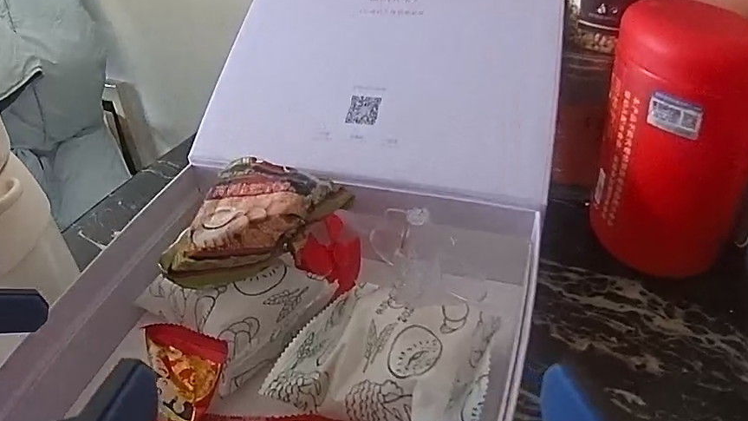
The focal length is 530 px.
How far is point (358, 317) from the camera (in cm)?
23.6
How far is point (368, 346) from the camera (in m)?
0.23
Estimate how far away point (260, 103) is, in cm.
34.0
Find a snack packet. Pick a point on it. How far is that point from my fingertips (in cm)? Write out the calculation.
Where the fingertips would meet: pixel (353, 362), depth ≈ 12.9 cm
Snack packet: pixel (259, 207), depth ≈ 25.2 cm
Forward = object depth − fingertip depth = 25.2 − 12.9 = 12.3 cm
Right of the fingertips ≈ -4.4 cm
Down from the fingertips ≈ -4.0 cm
Straight-line distance = √(forward² + right² + down²) = √(12.3² + (-4.4)² + (-4.0)²) = 13.7 cm
